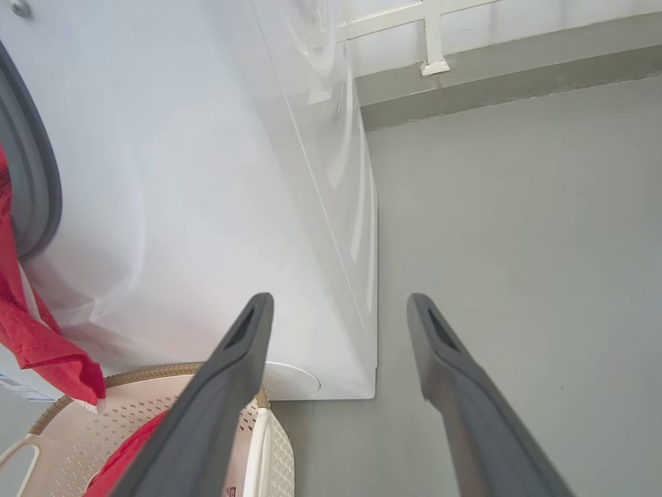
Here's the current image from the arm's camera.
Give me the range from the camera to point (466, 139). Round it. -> 75 centimeters
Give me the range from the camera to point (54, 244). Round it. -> 27 centimeters
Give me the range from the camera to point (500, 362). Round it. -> 40 centimeters
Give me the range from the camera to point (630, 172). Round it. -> 55 centimeters
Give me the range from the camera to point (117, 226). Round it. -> 24 centimeters
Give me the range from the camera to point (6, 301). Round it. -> 26 centimeters
